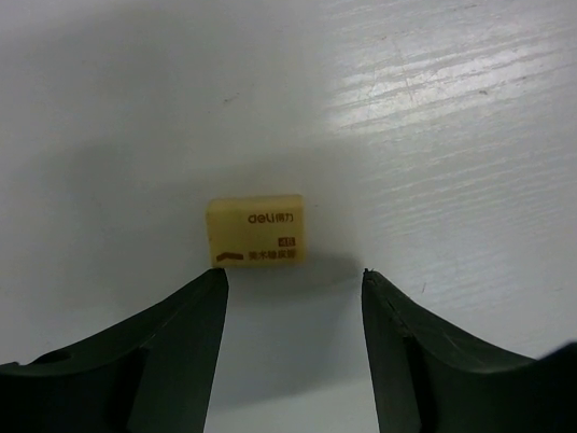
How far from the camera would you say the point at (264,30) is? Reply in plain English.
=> Estimated at 13.3 centimeters.
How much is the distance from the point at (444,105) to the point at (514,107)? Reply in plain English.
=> About 2.4 centimeters.
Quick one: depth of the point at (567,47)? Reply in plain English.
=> Maybe 13.3 centimeters.
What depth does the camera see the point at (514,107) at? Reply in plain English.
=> Roughly 13.8 centimeters from the viewpoint.
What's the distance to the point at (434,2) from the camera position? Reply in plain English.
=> Roughly 12.9 centimeters.
